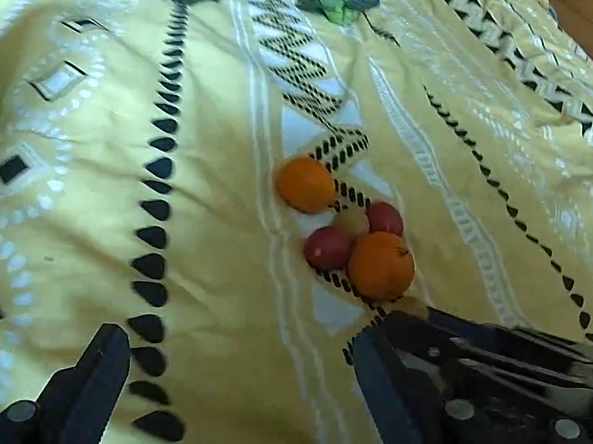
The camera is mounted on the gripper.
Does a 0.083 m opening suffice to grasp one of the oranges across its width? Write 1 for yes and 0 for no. 1
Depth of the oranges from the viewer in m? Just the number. 0.246
